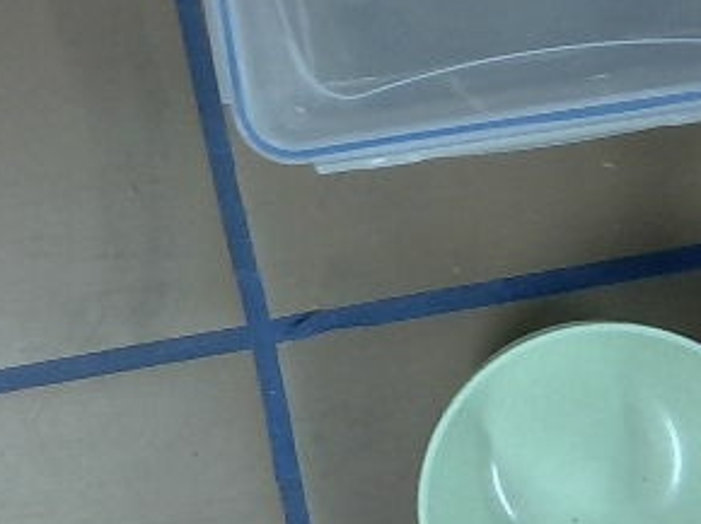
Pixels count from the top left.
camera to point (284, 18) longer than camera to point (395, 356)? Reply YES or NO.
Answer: NO.
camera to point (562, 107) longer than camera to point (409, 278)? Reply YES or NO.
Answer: NO.
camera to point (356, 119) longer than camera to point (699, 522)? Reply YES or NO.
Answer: NO.
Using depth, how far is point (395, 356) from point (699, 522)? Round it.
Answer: Straight line: 5 inches.
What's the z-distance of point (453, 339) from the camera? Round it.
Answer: Roughly 18 inches from the viewpoint.
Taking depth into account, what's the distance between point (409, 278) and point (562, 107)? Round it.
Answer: Looks like 5 inches.
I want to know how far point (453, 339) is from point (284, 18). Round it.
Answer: roughly 6 inches
